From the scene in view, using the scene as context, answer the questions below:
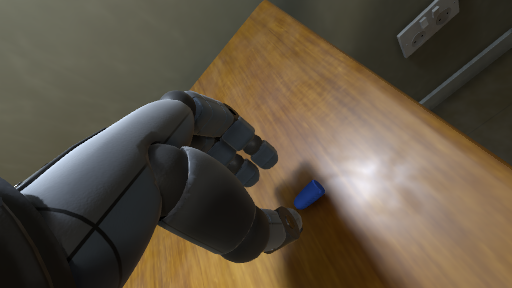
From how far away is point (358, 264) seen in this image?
0.462ft

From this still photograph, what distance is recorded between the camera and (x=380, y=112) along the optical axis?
0.165 m

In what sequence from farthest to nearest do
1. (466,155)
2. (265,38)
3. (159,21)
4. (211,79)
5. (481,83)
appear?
1. (481,83)
2. (159,21)
3. (211,79)
4. (265,38)
5. (466,155)

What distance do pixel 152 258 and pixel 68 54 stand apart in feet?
1.071

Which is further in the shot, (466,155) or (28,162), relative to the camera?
(28,162)

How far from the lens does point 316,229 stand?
0.541ft

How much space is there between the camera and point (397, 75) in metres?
0.657

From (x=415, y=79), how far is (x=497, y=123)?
0.274 m

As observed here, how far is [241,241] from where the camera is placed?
3.27 inches

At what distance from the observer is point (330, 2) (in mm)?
450

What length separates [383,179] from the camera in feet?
0.487

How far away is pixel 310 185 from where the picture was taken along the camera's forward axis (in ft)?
0.547

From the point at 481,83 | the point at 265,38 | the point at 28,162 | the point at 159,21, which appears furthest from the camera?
the point at 481,83

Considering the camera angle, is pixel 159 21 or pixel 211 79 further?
pixel 159 21

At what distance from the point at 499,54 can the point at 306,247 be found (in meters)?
0.989

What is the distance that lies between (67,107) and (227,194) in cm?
46.7

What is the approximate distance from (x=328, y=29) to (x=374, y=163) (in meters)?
0.420

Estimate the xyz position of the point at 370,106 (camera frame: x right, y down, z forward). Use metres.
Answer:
(0.083, -0.027, 0.171)

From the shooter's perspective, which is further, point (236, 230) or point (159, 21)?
point (159, 21)

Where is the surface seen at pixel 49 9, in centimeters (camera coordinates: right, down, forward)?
(-27.8, -18.1, 32.0)

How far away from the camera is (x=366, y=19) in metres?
0.502

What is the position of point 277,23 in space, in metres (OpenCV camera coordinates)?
(0.026, -0.145, 0.286)

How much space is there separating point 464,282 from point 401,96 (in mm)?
109
